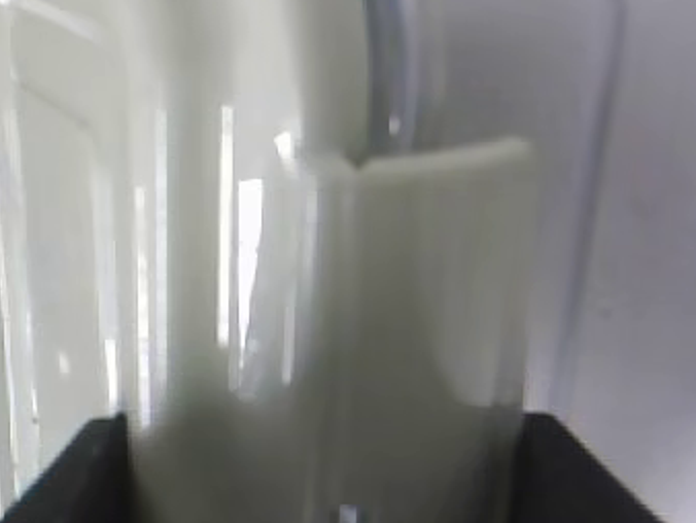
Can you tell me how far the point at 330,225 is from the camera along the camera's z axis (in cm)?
8.6

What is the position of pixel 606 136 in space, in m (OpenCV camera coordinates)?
(0.036, -0.017, 0.142)

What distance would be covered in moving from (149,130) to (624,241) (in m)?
0.074

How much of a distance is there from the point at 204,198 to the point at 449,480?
0.036 metres

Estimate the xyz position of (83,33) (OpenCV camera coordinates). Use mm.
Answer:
(-29, -25, 110)

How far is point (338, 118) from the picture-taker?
86 mm

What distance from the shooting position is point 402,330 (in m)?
0.090

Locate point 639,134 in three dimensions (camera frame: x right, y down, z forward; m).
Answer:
(0.039, -0.017, 0.138)

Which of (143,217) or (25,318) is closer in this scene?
(143,217)

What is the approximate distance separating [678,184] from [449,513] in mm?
60

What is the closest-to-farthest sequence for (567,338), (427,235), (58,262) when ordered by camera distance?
1. (427,235)
2. (58,262)
3. (567,338)

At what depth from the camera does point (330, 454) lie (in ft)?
0.308

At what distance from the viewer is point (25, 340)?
0.141 metres

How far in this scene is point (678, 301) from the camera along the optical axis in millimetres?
139

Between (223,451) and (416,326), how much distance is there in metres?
0.025

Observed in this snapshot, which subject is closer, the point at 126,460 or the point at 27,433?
the point at 126,460

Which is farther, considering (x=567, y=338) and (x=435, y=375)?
(x=567, y=338)

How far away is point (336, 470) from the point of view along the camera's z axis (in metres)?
0.095

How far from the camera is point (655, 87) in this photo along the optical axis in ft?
0.441

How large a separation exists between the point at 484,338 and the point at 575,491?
0.68 inches

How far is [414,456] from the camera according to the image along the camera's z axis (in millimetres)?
96

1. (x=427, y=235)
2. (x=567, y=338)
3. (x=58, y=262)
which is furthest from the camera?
(x=567, y=338)
